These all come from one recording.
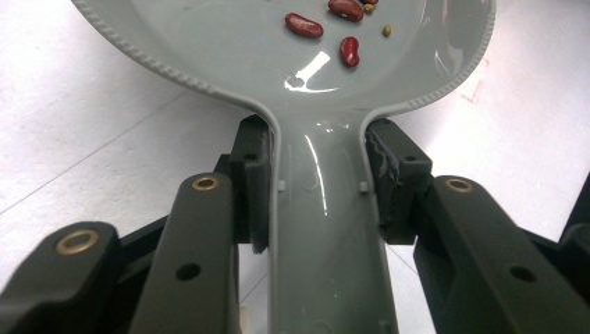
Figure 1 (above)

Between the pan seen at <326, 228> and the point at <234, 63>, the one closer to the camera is the pan seen at <326, 228>.
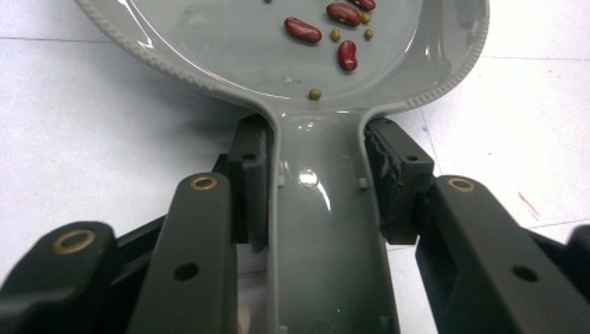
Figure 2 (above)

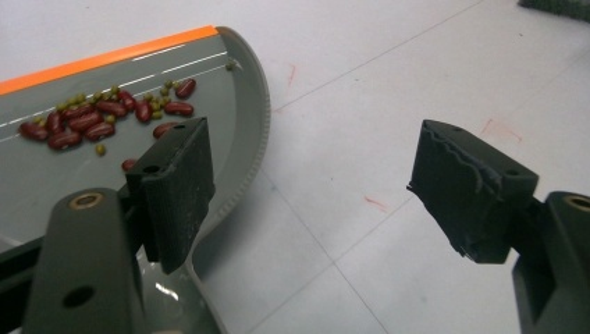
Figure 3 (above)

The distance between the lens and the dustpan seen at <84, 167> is 15.9 centimeters.
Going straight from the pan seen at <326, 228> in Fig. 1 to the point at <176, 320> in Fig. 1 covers 4.6 centimeters.
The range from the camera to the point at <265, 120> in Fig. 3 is 17.1 centimeters.
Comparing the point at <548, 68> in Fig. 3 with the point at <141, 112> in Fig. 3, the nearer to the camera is the point at <141, 112> in Fig. 3.
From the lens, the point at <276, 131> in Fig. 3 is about 18.3 centimeters away.
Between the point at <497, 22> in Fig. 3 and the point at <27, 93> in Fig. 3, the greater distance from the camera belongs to the point at <497, 22> in Fig. 3.
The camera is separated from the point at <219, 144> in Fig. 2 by 11.4 centimeters.
